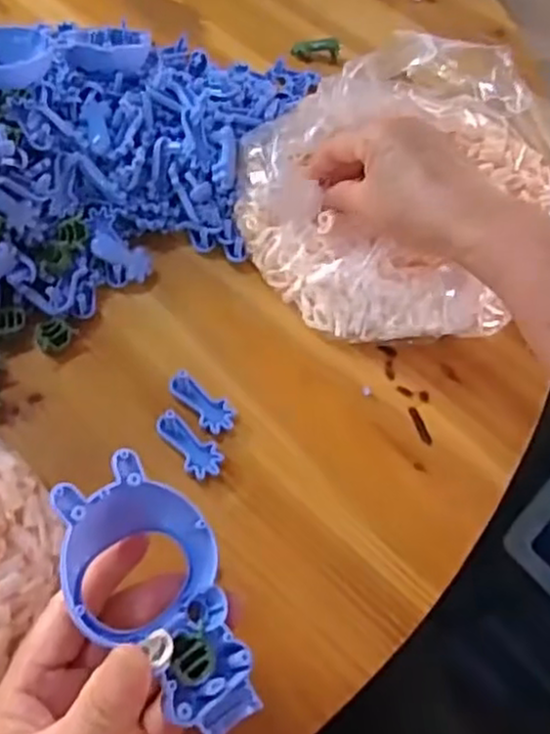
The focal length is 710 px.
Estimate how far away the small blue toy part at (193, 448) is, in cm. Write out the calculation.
Edges: (167, 411), (216, 477)
Real size ≈ 4.2 cm
Apparent size = sqrt((216 - 167)^2 + (477 - 411)^2) = 82 px
Depth = focal length * real size / apparent size = 710 * 4.2 / 82 = 36.4 cm
